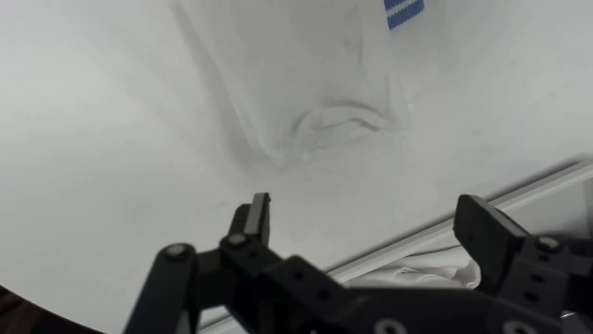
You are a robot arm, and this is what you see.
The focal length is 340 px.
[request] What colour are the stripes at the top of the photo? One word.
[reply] Blue
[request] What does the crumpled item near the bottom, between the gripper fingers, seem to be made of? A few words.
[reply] Soft fabric or cloth
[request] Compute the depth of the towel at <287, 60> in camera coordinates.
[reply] Estimated at 30.5 cm.
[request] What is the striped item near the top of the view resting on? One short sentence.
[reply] It is lying on a smooth white surface.
